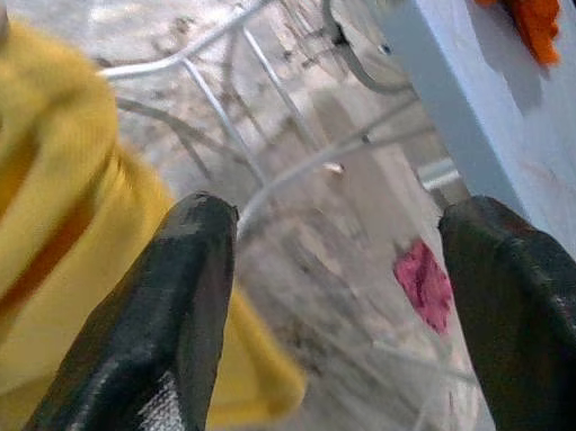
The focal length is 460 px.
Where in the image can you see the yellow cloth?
[14,165]

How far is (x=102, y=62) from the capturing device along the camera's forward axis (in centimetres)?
96.1

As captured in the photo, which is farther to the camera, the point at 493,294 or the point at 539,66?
the point at 539,66

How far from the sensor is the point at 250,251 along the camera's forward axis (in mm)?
1072

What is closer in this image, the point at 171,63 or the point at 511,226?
the point at 511,226

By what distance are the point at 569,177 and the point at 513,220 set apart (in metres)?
0.555

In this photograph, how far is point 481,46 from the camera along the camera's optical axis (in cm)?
45.0

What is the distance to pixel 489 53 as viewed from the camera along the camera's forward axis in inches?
18.16

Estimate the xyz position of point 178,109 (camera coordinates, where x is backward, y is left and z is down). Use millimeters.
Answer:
(-1053, 253, -246)

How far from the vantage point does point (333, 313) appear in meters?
1.190

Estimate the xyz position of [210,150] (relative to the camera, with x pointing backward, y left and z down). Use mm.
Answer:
(-1080, 184, -155)

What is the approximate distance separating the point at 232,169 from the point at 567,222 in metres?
0.765

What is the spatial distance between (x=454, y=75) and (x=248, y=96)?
0.869 meters

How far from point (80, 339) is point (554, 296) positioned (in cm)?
6.4

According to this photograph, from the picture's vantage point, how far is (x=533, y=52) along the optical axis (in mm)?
577

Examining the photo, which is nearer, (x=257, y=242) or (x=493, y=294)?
(x=493, y=294)

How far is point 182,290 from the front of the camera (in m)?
0.064

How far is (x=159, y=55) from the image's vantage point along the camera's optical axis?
3.465ft
